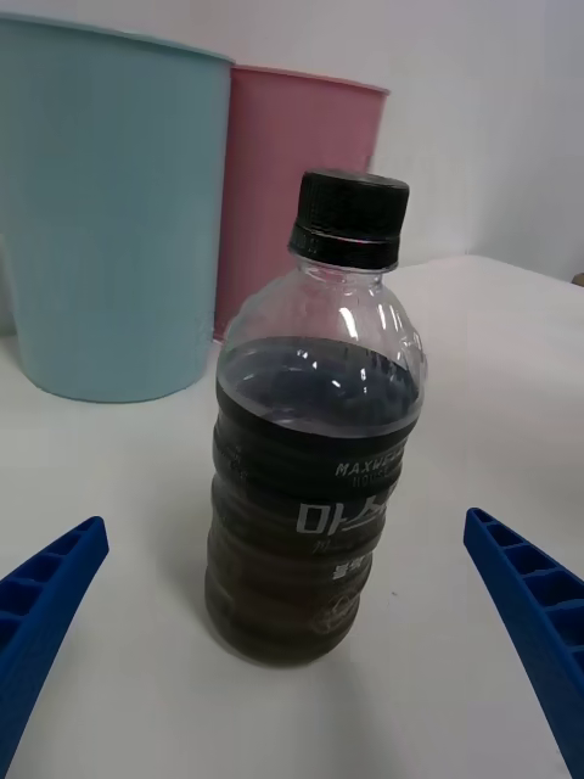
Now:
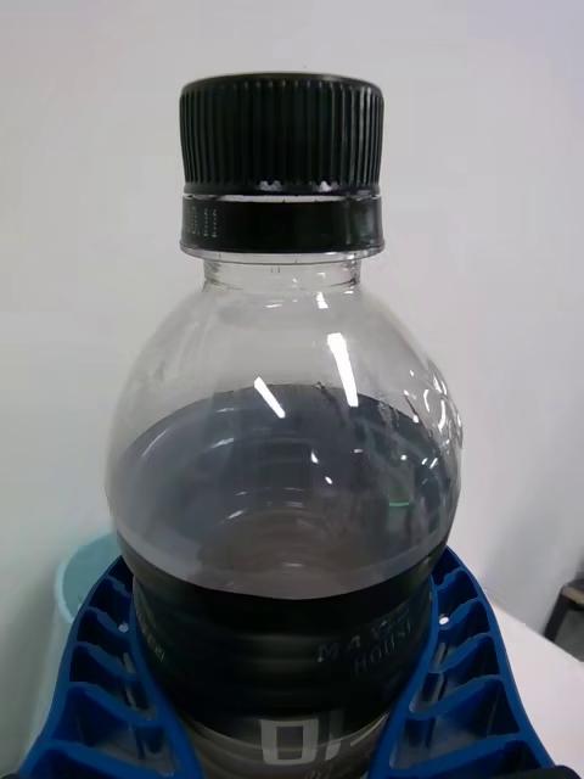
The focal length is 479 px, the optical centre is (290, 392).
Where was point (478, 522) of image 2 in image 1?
[473, 155]
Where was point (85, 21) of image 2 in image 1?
out of view
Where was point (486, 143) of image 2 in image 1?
out of view
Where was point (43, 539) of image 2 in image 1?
out of view
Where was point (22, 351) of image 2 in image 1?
out of view
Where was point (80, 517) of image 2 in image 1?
out of view
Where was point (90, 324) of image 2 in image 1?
out of view
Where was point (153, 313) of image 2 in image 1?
out of view
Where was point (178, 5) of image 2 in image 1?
out of view
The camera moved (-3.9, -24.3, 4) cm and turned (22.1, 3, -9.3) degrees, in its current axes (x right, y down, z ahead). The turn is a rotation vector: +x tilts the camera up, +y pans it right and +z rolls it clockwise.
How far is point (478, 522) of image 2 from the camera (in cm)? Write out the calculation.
Same point in image 1: (473, 155)
Lens distortion: small
Without the rotation = (473, 155) rotated by (-22.1, -3, 9.3) degrees = (447, 384)
Shift in y = 384 - 522 = -138 px
Pixels from centre = 384 - 392 = -8 px
Depth = (focal length * move down - pixels from centre * move ahead) / shift = (479 * (-24.3) - (-8) * 4) / (-138) = (-11639.7 - (-32)) / (-138) = -11607.7 / (-138) = 84.1 cm
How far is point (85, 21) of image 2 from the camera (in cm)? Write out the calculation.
Same point in image 1: out of view, so can't triangulate
Depth by eye ~ 25.1 cm
